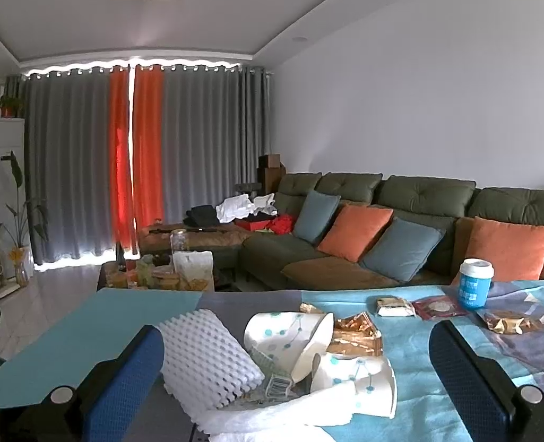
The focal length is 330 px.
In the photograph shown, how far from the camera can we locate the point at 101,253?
3.531 metres

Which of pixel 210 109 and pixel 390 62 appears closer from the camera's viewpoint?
pixel 390 62

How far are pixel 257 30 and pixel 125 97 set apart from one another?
1.709 metres

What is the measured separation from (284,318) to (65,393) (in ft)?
0.961

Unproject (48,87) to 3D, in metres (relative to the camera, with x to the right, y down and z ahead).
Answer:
(-2.690, -1.608, 2.977)

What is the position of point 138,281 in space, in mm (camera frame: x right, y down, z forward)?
(-572, 251, 1298)

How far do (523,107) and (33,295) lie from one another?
3999mm

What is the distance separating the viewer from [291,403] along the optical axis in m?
0.206

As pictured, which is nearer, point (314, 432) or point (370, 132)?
point (314, 432)

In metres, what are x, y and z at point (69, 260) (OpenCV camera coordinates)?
(-2.444, 0.434, 3.367)

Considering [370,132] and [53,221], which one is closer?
[370,132]

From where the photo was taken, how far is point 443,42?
178.8 cm

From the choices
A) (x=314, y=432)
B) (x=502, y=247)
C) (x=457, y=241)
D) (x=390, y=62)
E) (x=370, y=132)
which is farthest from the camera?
(x=370, y=132)

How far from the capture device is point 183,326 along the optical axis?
0.293 m

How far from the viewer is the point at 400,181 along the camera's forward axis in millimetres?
2038

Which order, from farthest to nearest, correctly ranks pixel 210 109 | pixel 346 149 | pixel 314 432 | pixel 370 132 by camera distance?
1. pixel 210 109
2. pixel 346 149
3. pixel 370 132
4. pixel 314 432

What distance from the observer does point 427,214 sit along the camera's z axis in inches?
67.92

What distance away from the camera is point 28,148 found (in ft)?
9.645

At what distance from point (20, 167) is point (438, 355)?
13.009ft

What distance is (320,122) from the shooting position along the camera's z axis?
320.2cm

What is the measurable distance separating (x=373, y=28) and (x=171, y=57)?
7.694 feet

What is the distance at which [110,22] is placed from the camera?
236.2 cm

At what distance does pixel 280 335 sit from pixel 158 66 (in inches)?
159.43
